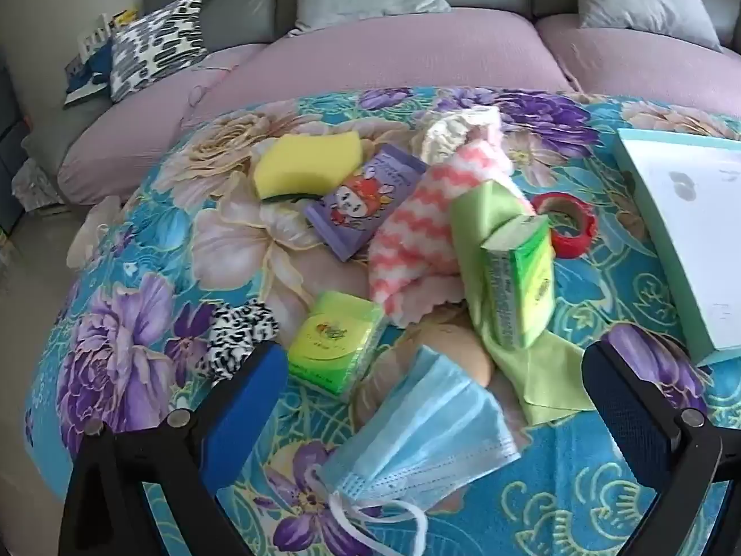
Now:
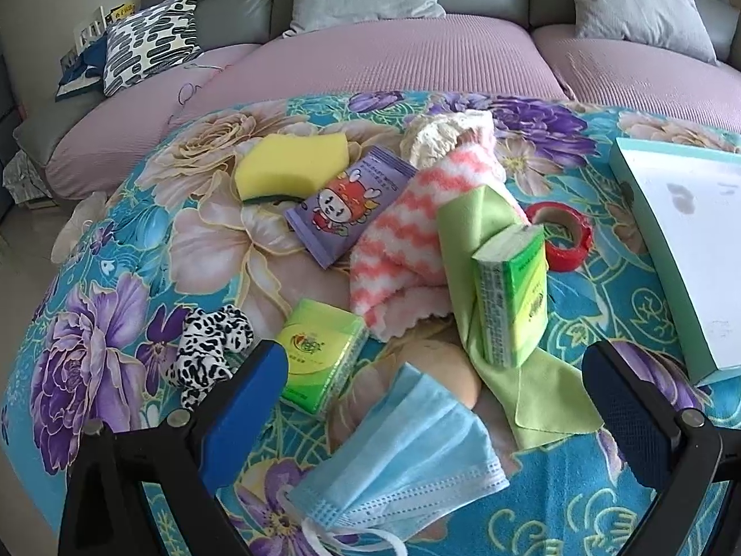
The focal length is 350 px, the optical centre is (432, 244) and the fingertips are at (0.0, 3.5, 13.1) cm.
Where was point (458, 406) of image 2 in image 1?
[472, 384]
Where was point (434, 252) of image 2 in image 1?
[447, 243]
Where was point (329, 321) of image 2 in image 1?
[350, 310]
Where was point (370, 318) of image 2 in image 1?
[389, 306]
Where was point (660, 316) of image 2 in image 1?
[662, 300]
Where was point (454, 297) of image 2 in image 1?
[467, 284]
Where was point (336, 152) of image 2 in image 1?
[350, 150]
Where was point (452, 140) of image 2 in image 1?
[461, 136]
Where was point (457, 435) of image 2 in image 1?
[472, 410]
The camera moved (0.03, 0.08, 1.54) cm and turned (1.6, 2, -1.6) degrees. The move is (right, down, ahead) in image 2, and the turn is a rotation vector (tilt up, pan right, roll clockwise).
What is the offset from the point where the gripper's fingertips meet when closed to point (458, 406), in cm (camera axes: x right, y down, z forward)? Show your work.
In image 1: (472, 384)
Lens distortion: too large to triangulate
Estimated depth ≈ 14.3 cm
Right of the camera ≈ 1.1 cm
Down from the camera ≈ 7.2 cm
From the fingertips = (right, down, depth) - fingertips = (1.1, 7.2, 14.3) - (0.0, 3.5, 13.1) = (1.1, 3.7, 1.2) cm
Between the fingers? no
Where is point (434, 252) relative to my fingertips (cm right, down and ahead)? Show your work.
In image 1: (447, 243)
Lens distortion: small
Corrected for the turn = (447, 243) rotated by (-1.6, -2, 1.6) degrees = (435, 253)
Shift in x = 435 - 434 = 1 px, too small to triangulate
Estimated depth ≈ 19.4 cm
Right of the camera = (x - centre x) * depth / focal length = (434 - 432) * 19.4 / 350 = 0.1 cm
Down from the camera = (y - centre y) * depth / focal length = (252 - 244) * 19.4 / 350 = 0.4 cm
From the fingertips = (right, down, depth) - fingertips = (0.1, 0.4, 19.4) - (0.0, 3.5, 13.1) = (0.1, -3.1, 6.3) cm
Between the fingers? no
